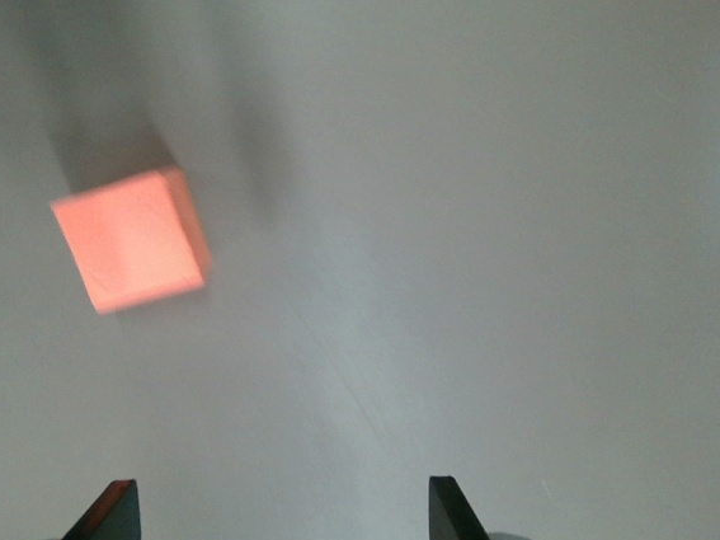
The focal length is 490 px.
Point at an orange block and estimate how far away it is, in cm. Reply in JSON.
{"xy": [133, 238], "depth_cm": 26.5}
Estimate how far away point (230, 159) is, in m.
0.309
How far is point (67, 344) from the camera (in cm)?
33.4
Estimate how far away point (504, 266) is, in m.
0.356
